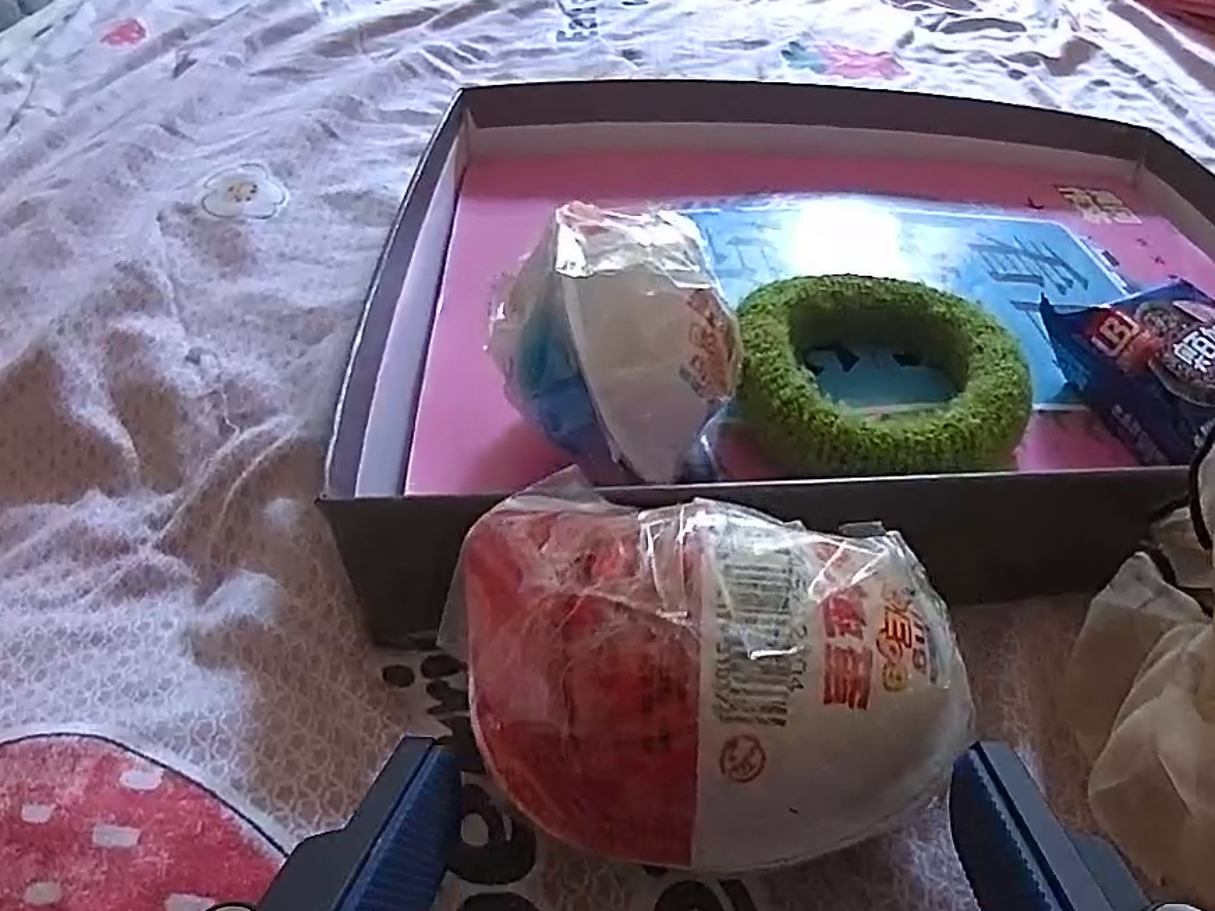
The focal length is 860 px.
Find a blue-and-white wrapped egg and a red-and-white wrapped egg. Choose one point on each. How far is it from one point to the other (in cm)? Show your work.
Blue-and-white wrapped egg: pixel (615, 360), depth ≈ 15.3 cm
Red-and-white wrapped egg: pixel (714, 679), depth ≈ 10.2 cm
Difference across the image ≈ 5.1 cm
Depth difference = 15.3 - 10.2 = 5.1 cm
Straight-line distance = sqrt(difference across the image^2 + depth difference^2) = sqrt(5.1^2 + 5.1^2) = 7.2 cm
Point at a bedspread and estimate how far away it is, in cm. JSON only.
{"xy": [29, 407], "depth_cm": 17.8}
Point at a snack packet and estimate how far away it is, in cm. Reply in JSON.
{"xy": [1173, 365], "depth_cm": 19.1}
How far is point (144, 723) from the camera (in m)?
0.13
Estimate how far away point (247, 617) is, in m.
0.15
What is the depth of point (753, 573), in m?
0.11
